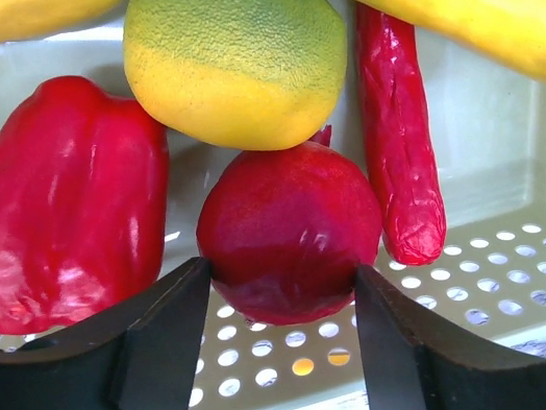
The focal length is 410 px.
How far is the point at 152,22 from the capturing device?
117 mm

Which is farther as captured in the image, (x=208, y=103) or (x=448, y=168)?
(x=448, y=168)

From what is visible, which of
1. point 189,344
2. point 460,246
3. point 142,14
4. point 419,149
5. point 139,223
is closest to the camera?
point 189,344

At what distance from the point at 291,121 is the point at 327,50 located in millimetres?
24

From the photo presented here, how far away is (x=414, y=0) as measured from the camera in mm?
117

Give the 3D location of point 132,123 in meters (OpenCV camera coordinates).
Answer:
(-0.047, -0.027, 0.142)

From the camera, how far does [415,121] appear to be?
0.169 metres

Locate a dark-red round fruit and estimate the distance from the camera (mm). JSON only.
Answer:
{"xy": [290, 222], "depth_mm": 125}

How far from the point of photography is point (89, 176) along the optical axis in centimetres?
13.8

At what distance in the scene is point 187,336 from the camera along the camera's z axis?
0.093 metres

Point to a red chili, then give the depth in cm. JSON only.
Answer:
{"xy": [398, 144], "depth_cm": 16.9}

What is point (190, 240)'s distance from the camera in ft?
0.673

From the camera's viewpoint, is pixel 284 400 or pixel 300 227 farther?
pixel 284 400

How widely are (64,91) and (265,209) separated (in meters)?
0.079

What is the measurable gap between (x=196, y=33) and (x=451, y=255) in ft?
0.516

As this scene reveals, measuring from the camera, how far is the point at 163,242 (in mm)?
153

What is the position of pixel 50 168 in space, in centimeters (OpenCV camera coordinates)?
(-7.1, -1.2, 13.5)

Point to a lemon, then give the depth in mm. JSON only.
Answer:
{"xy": [237, 54], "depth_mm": 114}

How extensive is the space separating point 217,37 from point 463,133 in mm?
146

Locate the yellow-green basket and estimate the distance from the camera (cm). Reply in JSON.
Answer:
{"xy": [502, 270], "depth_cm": 18.1}

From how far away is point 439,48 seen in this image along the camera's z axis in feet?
0.613

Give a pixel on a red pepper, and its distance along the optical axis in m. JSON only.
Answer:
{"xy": [59, 195], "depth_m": 0.136}
